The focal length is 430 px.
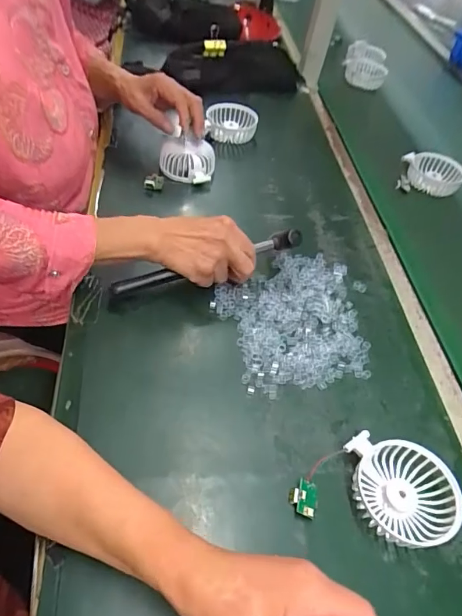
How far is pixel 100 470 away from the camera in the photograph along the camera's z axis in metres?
0.321

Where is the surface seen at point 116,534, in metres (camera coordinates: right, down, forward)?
(-0.080, 0.157, 0.284)

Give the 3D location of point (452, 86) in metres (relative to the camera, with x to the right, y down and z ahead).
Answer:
(0.510, -0.508, 1.063)

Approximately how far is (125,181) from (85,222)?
0.216 meters

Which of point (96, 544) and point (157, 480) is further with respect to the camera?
point (157, 480)

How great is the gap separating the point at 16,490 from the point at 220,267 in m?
0.304

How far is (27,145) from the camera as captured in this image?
50.4cm

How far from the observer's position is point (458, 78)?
1.059m

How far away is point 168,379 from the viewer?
46.5cm

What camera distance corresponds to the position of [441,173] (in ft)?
2.444

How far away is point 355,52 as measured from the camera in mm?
987

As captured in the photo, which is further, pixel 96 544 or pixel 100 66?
pixel 100 66

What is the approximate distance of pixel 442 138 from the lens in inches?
36.43

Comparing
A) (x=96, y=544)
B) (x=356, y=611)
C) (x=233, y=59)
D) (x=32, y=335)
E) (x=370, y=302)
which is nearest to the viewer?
(x=356, y=611)

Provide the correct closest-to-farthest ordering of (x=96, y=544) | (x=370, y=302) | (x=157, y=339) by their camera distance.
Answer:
(x=96, y=544) → (x=157, y=339) → (x=370, y=302)

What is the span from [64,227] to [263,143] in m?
0.427

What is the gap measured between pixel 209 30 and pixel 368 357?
2.248 feet

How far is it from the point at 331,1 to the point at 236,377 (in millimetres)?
685

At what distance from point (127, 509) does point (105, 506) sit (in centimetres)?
1.7

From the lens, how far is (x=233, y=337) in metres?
0.496

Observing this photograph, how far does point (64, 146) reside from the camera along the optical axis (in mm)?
558

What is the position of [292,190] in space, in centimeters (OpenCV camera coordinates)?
(9.3, -17.9, 68.1)
